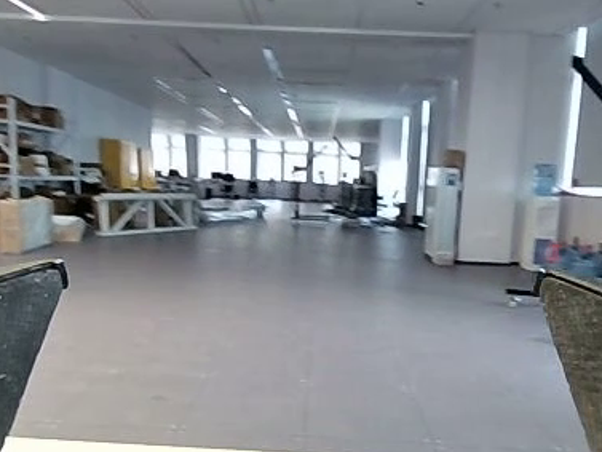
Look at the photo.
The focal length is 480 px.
**Question:** i need the depth for point <5, 339>
I need it in centimeters. Reply in plain English.
**Answer:** Looks like 8.1 cm.

**Question:** Check whether the distance from the camera to point <577, 328> exceeds 6 cm. Reply YES or NO.
**Answer:** YES

**Question:** Find the depth of point <553, 318>. I need it in centimeters. Reply in plain English.
**Answer:** The depth is 8.9 cm.

**Question:** Quick sanity check: point <590, 417> more than 6 cm out from the camera? Reply YES or NO.
**Answer:** YES

**Question:** From where this photo was taken, how far away is point <551, 277> in centimeters? Reply in plain English.
**Answer:** Its depth is about 8.8 cm.

**Question:** Compute the norm of the vector from point <551, 277> to point <577, 328>. I need it in centimeters. Reply in plain English.
**Answer:** It comes to 1.0 cm.

